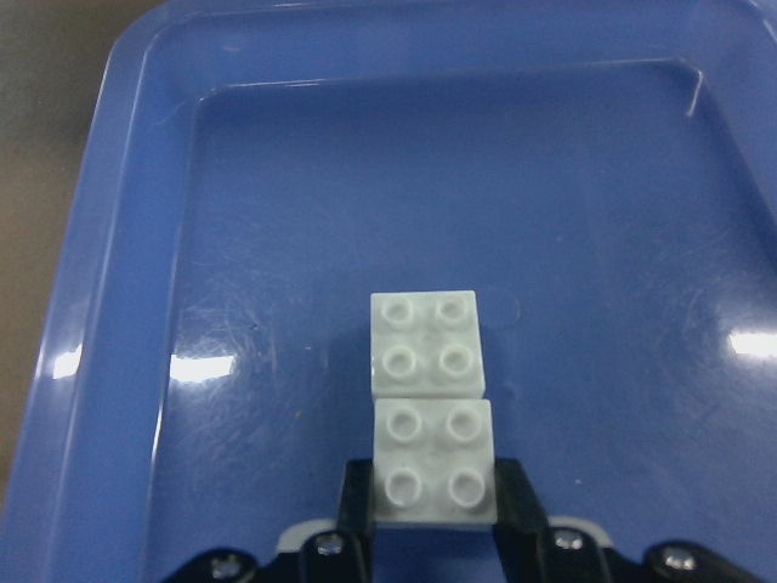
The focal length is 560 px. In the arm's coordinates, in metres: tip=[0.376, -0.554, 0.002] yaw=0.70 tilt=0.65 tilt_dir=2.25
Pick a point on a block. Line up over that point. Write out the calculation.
Block: at (425, 334)
Where the gripper would land: (432, 494)
Gap right in the picture ≈ -0.001 m
Gap up in the picture ≈ 0.040 m
Picture right, in the arm's axes = (cos(yaw), sin(yaw)) = (cos(0.70), sin(0.70)) = (0.765, 0.644)
Picture up, in the arm's axes = (-sin(yaw), cos(yaw)) = (-0.644, 0.765)
Move = gap right · picture right + gap up · picture up = -0.001 · (0.765, 0.644) + 0.040 · (-0.644, 0.765) = (-0.027, 0.030) m
Target = tip + move = (0.376, -0.554) + (-0.027, 0.030) = (0.349, -0.524) m
Distance to move = √((-0.027)² + 0.030²) = 0.040 m
Lined up already (within 0.02 m)? 0.040 ≥ 0.02, so no
